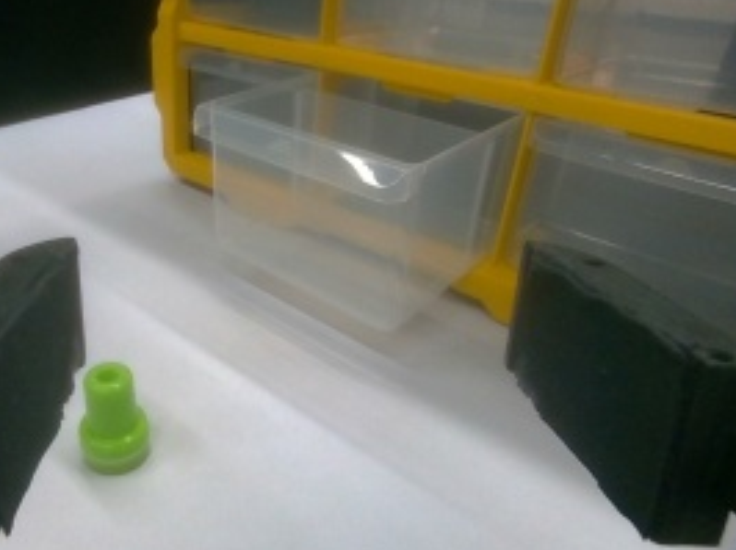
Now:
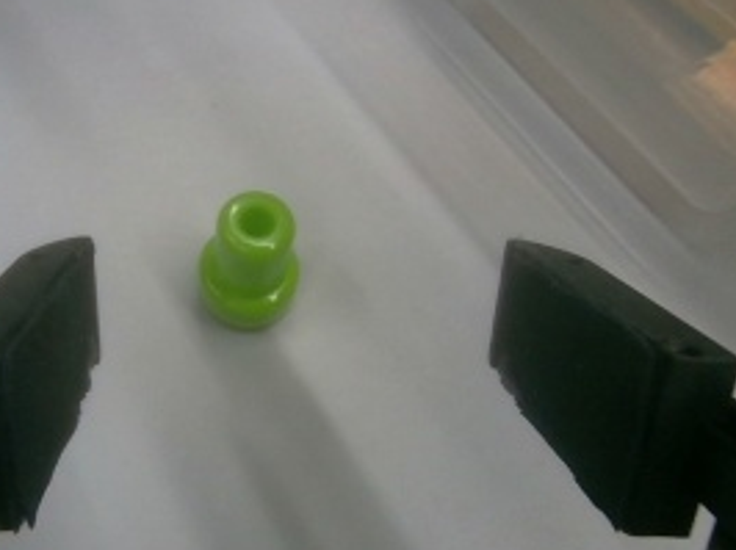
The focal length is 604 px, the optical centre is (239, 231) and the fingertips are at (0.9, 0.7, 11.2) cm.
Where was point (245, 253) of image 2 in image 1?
[102, 394]
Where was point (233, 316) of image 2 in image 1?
[104, 456]
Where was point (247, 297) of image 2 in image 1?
[111, 438]
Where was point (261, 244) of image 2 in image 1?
[110, 386]
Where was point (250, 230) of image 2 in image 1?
[103, 379]
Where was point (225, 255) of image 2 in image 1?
[91, 405]
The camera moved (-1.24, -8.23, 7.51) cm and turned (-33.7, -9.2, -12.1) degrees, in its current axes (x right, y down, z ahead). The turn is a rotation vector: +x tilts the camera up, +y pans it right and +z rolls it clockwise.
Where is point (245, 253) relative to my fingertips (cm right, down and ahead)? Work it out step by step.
Same point in image 1: (102, 394)
Lens distortion: small
Corrected for the turn = (102, 394) rotated by (33.7, 9.2, 12.1) degrees = (208, 7)
Shift in y = 7 - 253 = -246 px
Pixels from centre = 7 - 231 = -224 px
Depth = (focal length · move down - pixels from centre · move ahead) / shift = (604 · (-8.23) - (-224) · 7.51) / (-246) = (-4970.92 - (-1682.24)) / (-246) = -3288.68 / (-246) = 13.4 cm
Right of the camera = (x - centre x) · depth / focal length = (245 - 239) · 13.4 / 604 = 0.1 cm
Down from the camera = (y - centre y) · depth / focal length = (253 - 231) · 13.4 / 604 = 0.5 cm
From the fingertips = (right, down, depth) - fingertips = (0.1, 0.5, 13.4) - (0.9, 0.7, 11.2) = (-0.8, -0.2, 2.2) cm
Between the fingers? no
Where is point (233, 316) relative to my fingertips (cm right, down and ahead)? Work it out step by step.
Same point in image 1: (104, 456)
Lens distortion: small
Corrected for the turn = (104, 456) rotated by (33.7, 9.2, 12.1) degrees = (203, 68)
Shift in y = 68 - 316 = -248 px
Pixels from centre = 68 - 231 = -163 px
Depth = (focal length · move down - pixels from centre · move ahead) / shift = (604 · (-8.23) - (-163) · 7.51) / (-248) = (-4970.92 - (-1224.13)) / (-248) = -3746.79 / (-248) = 15.1 cm
Right of the camera = (x - centre x) · depth / focal length = (233 - 239) · 15.1 / 604 = -0.1 cm
Down from the camera = (y - centre y) · depth / focal length = (316 - 231) · 15.1 / 604 = 2.1 cm
From the fingertips = (right, down, depth) - fingertips = (-0.1, 2.1, 15.1) - (0.9, 0.7, 11.2) = (-1.0, 1.4, 3.9) cm
Between the fingers? no
